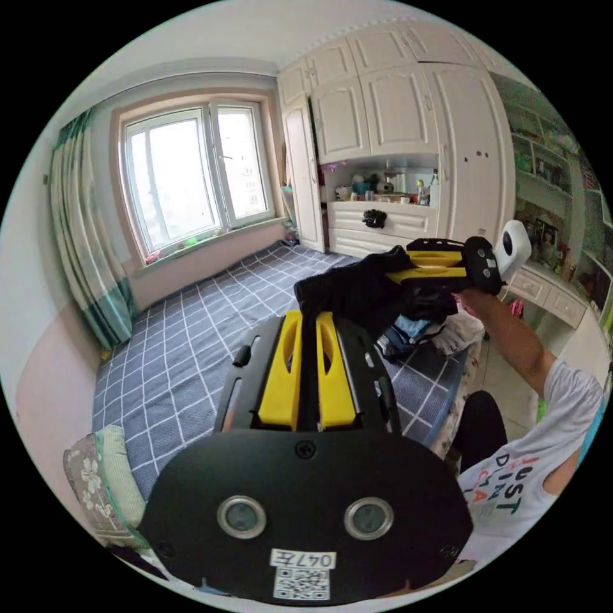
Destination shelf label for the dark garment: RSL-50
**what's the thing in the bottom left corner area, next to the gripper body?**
It's a pillow or cushion with a floral pattern.

**Depth estimate for pixel column 343, row 216, please.**
approx. 1.41 m

**Give me the depth of the bed seen at column 191, row 331.**
approx. 1.00 m

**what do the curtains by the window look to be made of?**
They look like fabric.

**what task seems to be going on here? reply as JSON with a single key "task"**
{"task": "handling a dark piece of clothing with two grippers, possibly to fold or sort it"}

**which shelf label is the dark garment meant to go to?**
Shelf label RSL-50

